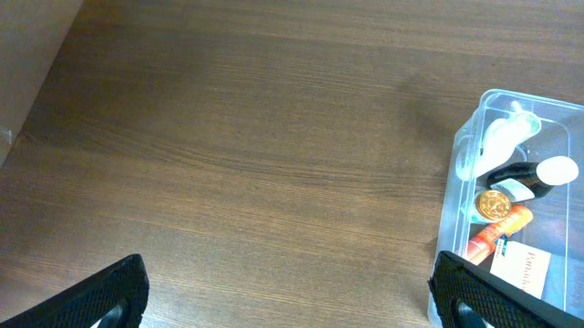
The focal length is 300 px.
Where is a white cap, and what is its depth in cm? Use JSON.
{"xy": [557, 169], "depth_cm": 33.5}
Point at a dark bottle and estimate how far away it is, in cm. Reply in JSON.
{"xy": [526, 179], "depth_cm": 36.5}
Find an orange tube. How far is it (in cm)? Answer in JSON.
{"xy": [481, 244], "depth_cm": 38.4}
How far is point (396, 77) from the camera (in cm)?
51.2
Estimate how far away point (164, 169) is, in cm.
48.9
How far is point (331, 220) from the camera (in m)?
0.442
